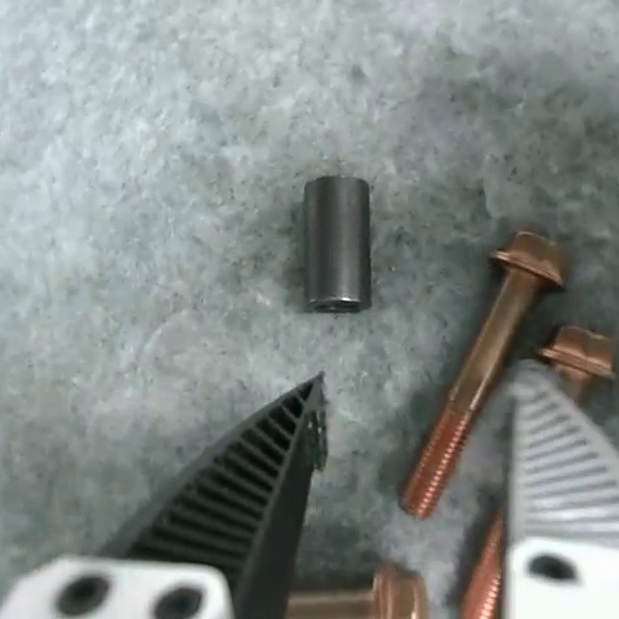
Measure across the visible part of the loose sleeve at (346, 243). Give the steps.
Real span ≈ 1.7 cm
Edges: (305, 244), (371, 243)
Span in the image = sqrt((371 - 305)^2 + (244 - 243)^2) = 66 px
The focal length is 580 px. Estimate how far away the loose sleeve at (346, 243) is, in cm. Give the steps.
Distance from the camera = focal length * real span / span in the image = 580 * 1.7 / 66 = 14.9 cm
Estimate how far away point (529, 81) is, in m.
0.16
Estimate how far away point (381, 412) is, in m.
0.15
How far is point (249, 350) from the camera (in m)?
0.16
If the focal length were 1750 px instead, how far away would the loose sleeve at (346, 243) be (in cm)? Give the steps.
Distance from the camera = focal length * real span / span in the image = 1750 * 1.7 / 66 = 45.1 cm
